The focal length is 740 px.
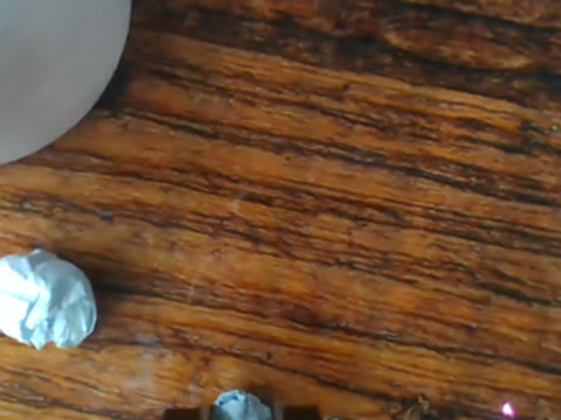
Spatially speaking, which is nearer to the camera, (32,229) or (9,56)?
(9,56)

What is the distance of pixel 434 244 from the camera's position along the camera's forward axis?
27.6 centimetres

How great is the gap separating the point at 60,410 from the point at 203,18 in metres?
0.153

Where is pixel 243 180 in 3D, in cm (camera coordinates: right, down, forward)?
(-1.4, -1.1, 27.3)

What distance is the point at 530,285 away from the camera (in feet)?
0.909

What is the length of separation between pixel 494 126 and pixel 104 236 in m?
0.149

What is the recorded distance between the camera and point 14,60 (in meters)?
0.173

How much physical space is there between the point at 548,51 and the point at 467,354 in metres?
0.115

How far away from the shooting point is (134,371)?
10.71 inches

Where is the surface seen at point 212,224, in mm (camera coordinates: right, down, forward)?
(-25, 5, 273)

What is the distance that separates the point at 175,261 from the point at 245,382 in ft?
0.169

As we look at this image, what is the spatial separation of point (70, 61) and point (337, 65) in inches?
4.04

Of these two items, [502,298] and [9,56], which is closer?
[9,56]

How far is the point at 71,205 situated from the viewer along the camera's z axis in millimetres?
271

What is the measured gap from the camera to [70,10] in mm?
191

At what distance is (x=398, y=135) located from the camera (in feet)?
0.904

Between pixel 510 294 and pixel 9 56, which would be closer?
pixel 9 56

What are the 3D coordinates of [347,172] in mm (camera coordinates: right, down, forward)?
(25, -14, 275)

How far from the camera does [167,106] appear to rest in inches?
10.73

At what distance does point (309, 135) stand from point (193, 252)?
0.061 meters

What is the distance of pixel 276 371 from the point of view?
0.899ft
